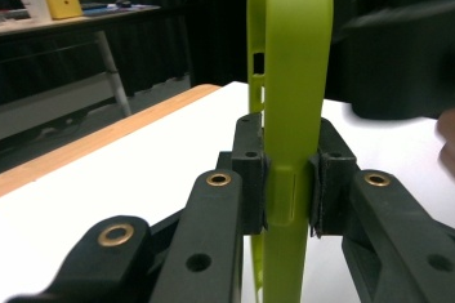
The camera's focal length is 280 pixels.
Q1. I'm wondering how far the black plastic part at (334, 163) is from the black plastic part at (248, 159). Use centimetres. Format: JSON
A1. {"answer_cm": 2.6}

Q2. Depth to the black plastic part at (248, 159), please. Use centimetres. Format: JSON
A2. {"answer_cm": 8.6}

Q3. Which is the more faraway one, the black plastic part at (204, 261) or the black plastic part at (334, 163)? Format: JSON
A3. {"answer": "black plastic part at (334, 163)"}

